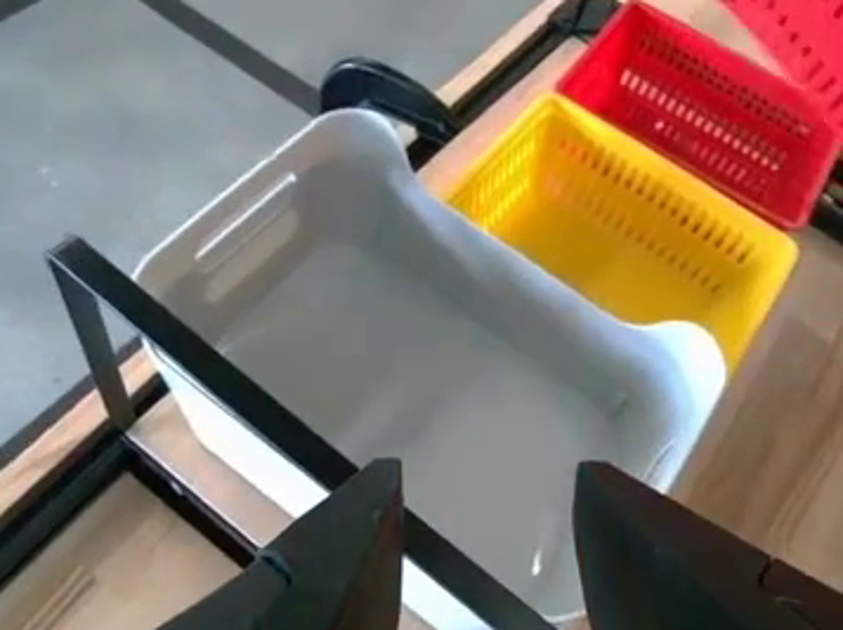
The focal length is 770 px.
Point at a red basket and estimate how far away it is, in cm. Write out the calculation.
Pixel: (719, 114)
Edge pixels: (596, 41), (826, 180)
Apparent size = √((826 − 596)² + (180 − 41)²) = 269 px
Physical size ≈ 16.3 cm
Distance = focal length × physical size ÷ apparent size = 770 × 16.3 ÷ 269 = 46.7 cm
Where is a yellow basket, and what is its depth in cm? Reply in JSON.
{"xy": [645, 239], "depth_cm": 44.0}
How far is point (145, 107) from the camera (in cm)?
160.9
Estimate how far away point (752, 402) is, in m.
0.466
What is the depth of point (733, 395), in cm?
46.7
